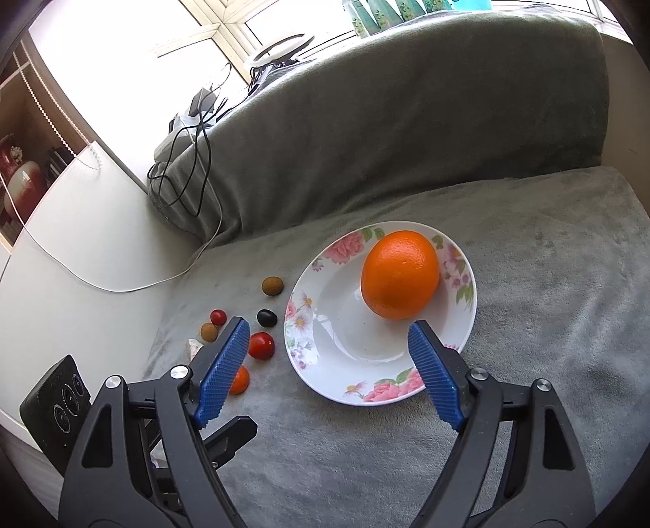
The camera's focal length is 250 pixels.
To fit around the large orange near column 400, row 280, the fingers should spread 6.3 cm.
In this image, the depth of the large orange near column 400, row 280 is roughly 17.6 cm.
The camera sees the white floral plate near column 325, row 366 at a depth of 20.6 cm.
